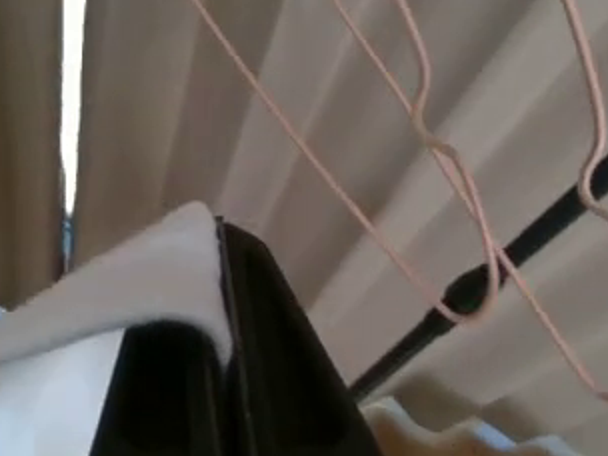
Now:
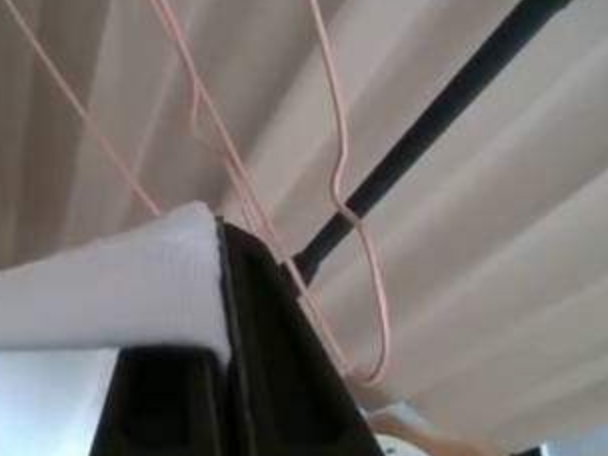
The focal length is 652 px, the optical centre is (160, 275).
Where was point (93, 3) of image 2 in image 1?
[260, 5]
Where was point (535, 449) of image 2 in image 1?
out of view
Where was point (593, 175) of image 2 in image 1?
out of view
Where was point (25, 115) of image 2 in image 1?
[175, 124]
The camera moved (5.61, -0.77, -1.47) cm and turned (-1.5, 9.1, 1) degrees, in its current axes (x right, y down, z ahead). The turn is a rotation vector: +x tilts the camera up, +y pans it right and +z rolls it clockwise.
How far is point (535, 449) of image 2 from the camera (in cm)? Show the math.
Match in image 1: out of view, so can't triangulate
Estimated depth: about 149.5 cm
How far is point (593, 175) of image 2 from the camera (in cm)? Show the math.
Match in image 1: out of view, so can't triangulate
Estimated depth: about 72.1 cm
